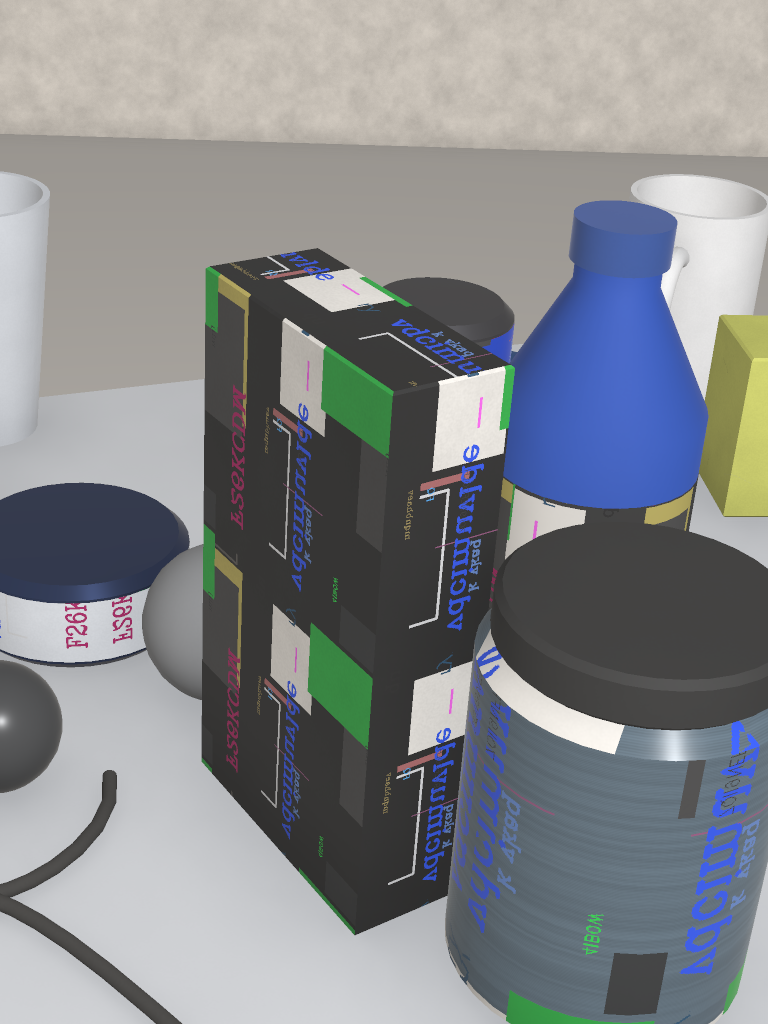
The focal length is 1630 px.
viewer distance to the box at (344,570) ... 43.6 cm
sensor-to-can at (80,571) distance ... 58.5 cm
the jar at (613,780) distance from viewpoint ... 39.8 cm
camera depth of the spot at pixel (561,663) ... 39.5 cm
